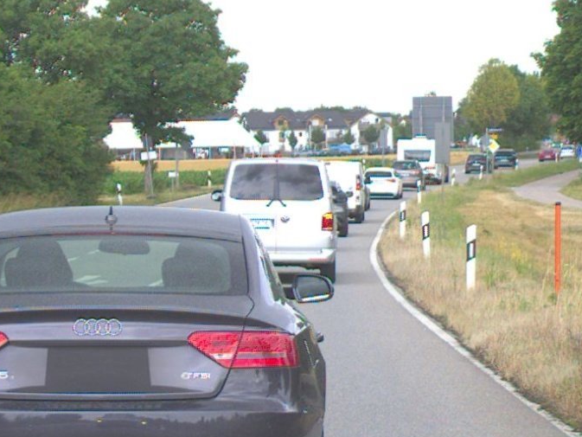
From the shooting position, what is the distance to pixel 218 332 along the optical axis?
36.9 ft

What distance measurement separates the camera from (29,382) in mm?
11237

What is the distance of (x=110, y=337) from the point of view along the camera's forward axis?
36.6 feet

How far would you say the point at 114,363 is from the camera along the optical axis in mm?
11224

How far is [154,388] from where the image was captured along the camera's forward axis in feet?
37.1

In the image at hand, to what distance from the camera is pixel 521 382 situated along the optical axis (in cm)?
2282

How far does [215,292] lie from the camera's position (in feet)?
38.4

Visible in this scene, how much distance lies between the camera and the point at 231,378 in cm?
1098

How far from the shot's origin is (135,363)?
442 inches
